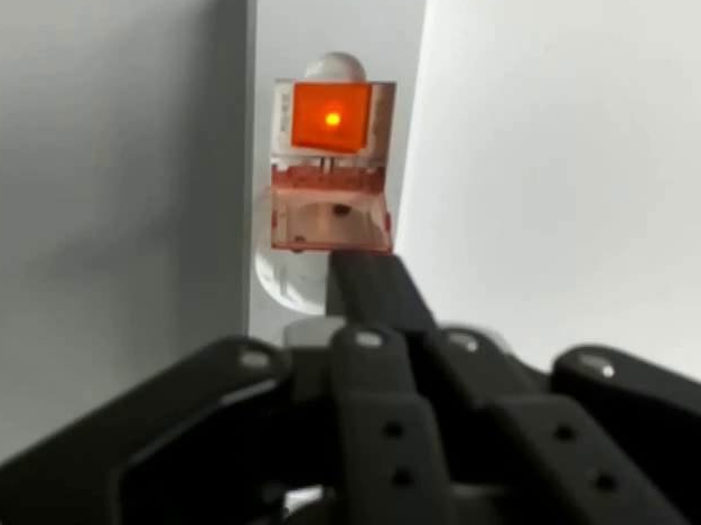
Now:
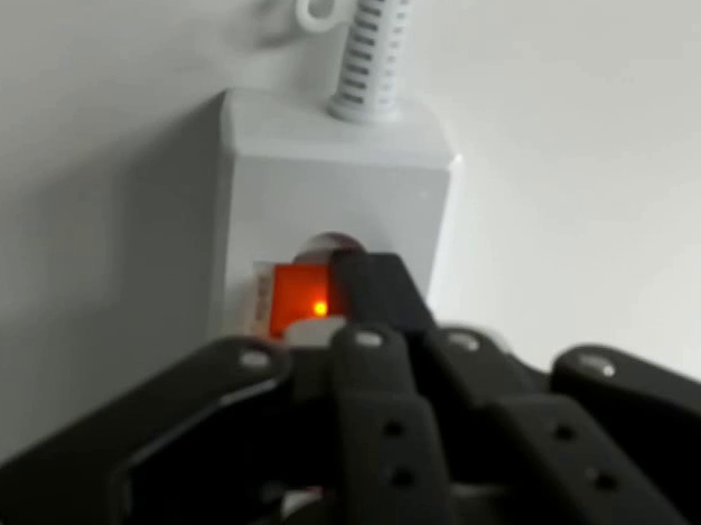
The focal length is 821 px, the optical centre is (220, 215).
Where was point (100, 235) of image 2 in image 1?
[156, 82]
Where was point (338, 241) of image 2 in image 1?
[342, 60]
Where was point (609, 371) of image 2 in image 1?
on the gripper
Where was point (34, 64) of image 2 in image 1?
out of view
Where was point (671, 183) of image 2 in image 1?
[623, 11]
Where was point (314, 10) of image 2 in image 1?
out of view
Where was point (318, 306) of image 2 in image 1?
[330, 117]
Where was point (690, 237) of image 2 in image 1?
[642, 59]
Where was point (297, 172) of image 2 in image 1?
[306, 3]
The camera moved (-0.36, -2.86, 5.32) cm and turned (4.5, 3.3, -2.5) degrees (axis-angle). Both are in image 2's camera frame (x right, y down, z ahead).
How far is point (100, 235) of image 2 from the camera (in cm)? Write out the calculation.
Same point in image 1: (156, 82)
Lens distortion: small
Corrected for the turn = (156, 82) rotated by (-4.5, -3.3, 2.5) degrees = (113, 143)
Shift in y = 143 - 235 = -92 px
Pixels from centre = 143 - 215 = -72 px
Depth = (focal length * move down - pixels from centre * move ahead) / shift = (821 * (-2.86) - (-72) * 5.32) / (-92) = (-2348.06 - (-383.04)) / (-92) = -1965.02 / (-92) = 21.4 cm
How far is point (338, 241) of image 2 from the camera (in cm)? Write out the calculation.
Same point in image 1: (342, 60)
Lens distortion: small
Corrected for the turn = (342, 60) rotated by (-4.5, -3.3, 2.5) degrees = (298, 131)
Shift in y = 131 - 241 = -110 px
Pixels from centre = 131 - 215 = -84 px
Depth = (focal length * move down - pixels from centre * move ahead) / shift = (821 * (-2.86) - (-84) * 5.32) / (-110) = (-2348.06 - (-446.88)) / (-110) = -1901.18 / (-110) = 17.3 cm
